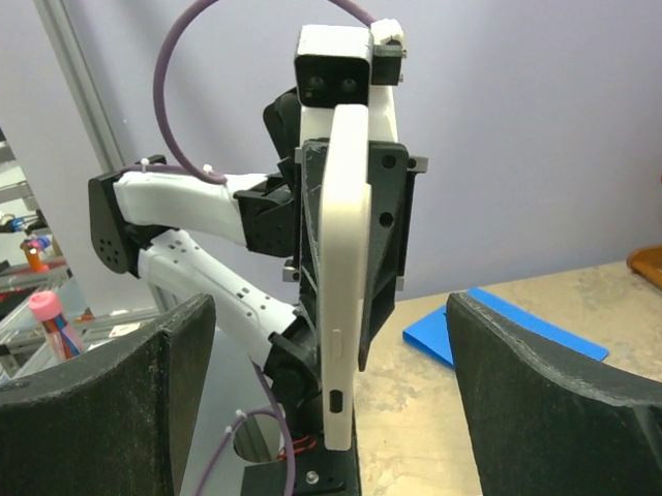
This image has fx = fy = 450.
Measured from the camera, the closer of point (502, 468) and point (470, 78) is point (502, 468).
Given point (46, 281) and point (457, 282), the farther one from the lens is point (46, 281).
Compared with point (427, 420), point (597, 73) is farther from the lens by 4.4 in.
Seen from the camera, point (377, 183) lies at a depth of 9.9 in.
The distance from point (377, 183) to point (46, 281) is 53.9 in.
